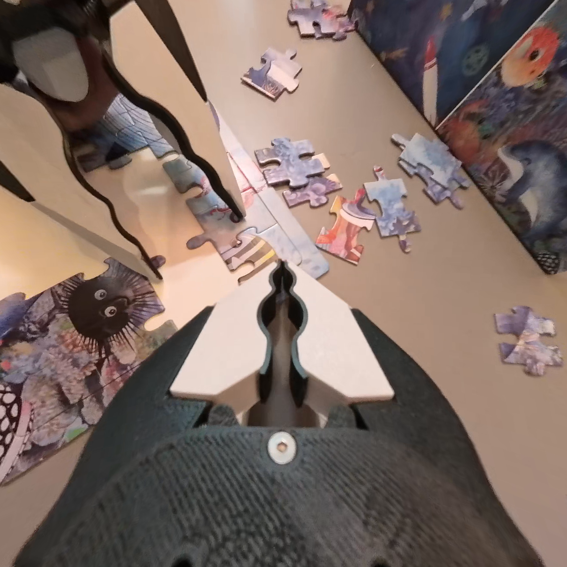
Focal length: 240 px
[INFO] viewer distance to the point at (x=21, y=28): 8.9cm
[INFO] camera range to the point at (x=78, y=432): 12.8cm
[INFO] camera-to-point at (x=37, y=179) distance: 10.0cm
[INFO] range to the point at (x=463, y=345): 16.6cm
[INFO] the point at (x=280, y=501) depth from viewpoint: 4.3cm
[INFO] the point at (x=350, y=182) depth: 19.0cm
[INFO] the point at (x=355, y=392) z distance from camera: 6.5cm
